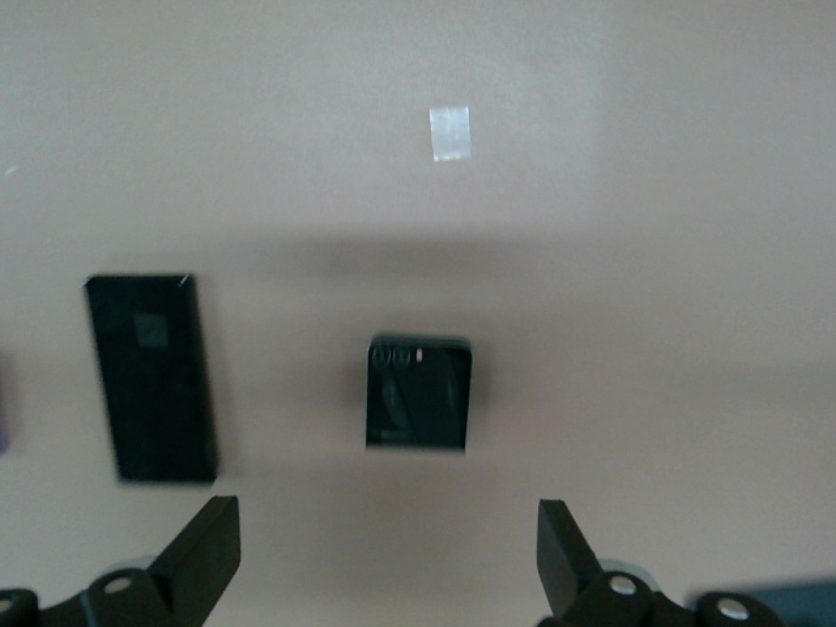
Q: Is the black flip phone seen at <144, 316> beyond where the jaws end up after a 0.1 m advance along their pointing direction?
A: Yes.
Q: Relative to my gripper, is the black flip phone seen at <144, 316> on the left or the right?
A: Left.
